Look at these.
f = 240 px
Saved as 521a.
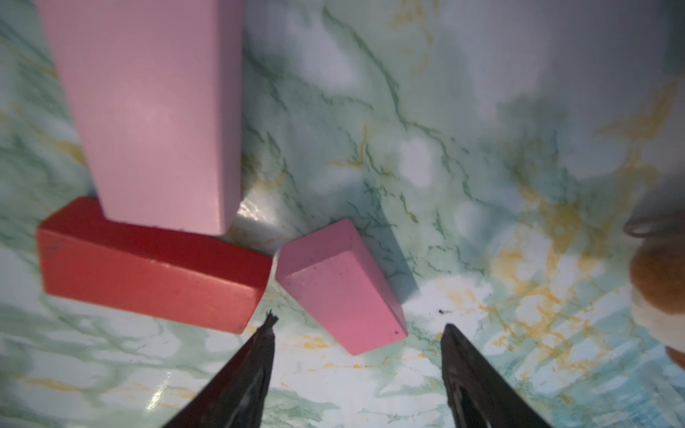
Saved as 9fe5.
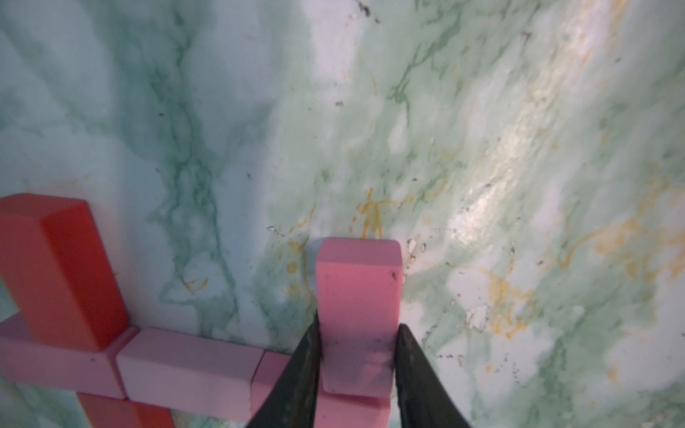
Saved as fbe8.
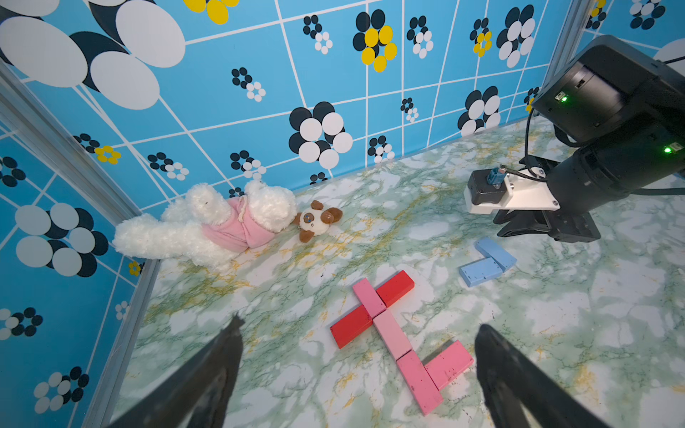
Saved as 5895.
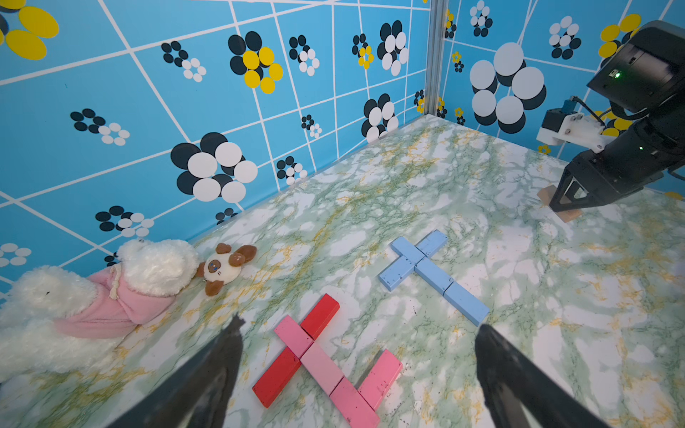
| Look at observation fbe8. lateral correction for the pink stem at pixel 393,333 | 6 centimetres right |
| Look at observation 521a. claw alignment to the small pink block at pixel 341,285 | 0 centimetres left / 3 centimetres up |
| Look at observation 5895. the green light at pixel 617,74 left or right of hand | right |
